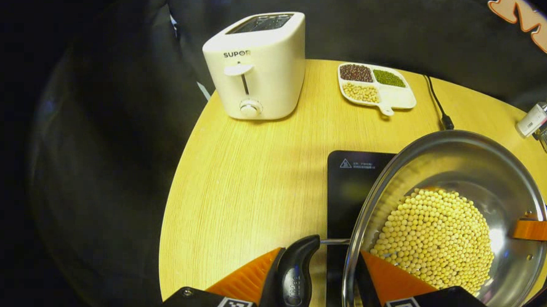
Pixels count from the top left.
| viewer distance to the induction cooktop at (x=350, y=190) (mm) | 190 |
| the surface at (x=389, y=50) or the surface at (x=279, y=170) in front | surface at (x=279, y=170) |
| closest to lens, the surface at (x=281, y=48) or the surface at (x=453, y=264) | surface at (x=453, y=264) |
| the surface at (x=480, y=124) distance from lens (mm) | 260 |
